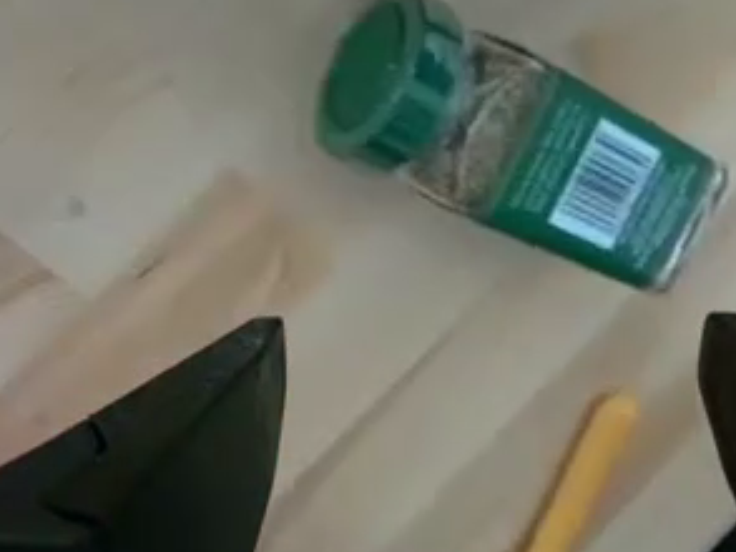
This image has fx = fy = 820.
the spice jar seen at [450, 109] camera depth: 7.3 in
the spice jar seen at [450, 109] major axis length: 4.3 in
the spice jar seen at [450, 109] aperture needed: 1.6 in
